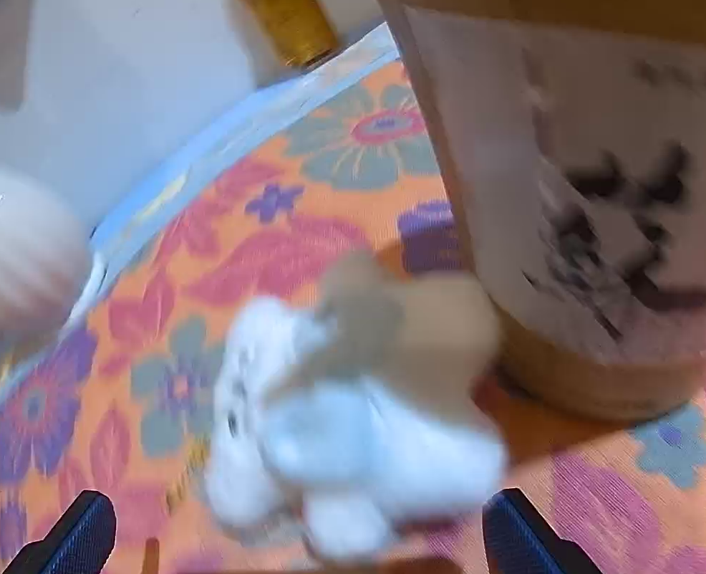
the white ribbed vase at (6, 247) depth estimate ... 7.3 inches
less depth (the brown paper cup holder at (614, 161) vs the amber bottle at (285, 11)) ... The brown paper cup holder
pixel (306, 387)-pixel (512, 380) closer to camera ... Pixel (306, 387)
depth of the white plush toy at (335, 433) ... 3.7 inches
pixel (671, 348)-to-pixel (27, 377) depth gap ... 5.7 inches
lens-to-pixel (487, 61) distance ... 2.1 inches
closer to camera (pixel (336, 279) vs pixel (91, 451)) ... Pixel (336, 279)
range the white ribbed vase at (6, 247) to the white plush toy at (335, 433) ... 8.4 inches
